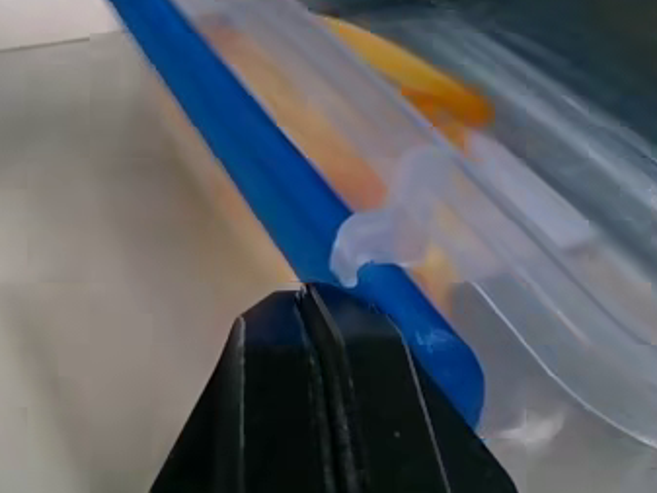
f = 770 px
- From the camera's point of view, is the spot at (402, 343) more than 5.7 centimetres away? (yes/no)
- yes
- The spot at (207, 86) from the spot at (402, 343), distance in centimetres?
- 7.6 centimetres
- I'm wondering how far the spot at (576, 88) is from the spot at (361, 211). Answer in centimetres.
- 19.0 centimetres
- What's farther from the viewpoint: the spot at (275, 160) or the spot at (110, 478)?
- the spot at (110, 478)
